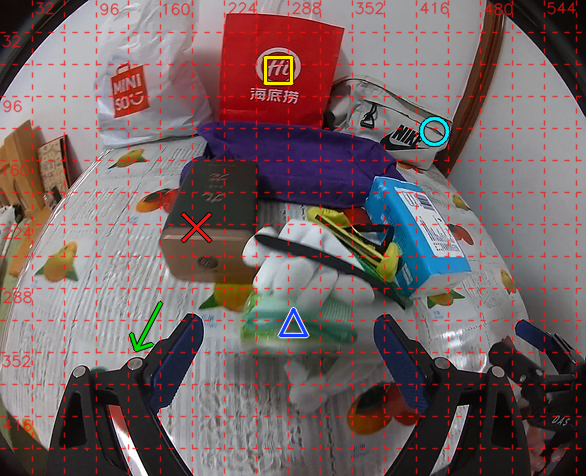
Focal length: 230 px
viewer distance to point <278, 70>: 325 mm
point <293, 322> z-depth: 127 mm
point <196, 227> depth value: 163 mm
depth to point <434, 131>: 426 mm
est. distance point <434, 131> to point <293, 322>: 597 mm
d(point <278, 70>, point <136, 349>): 484 mm
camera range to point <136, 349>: 147 mm
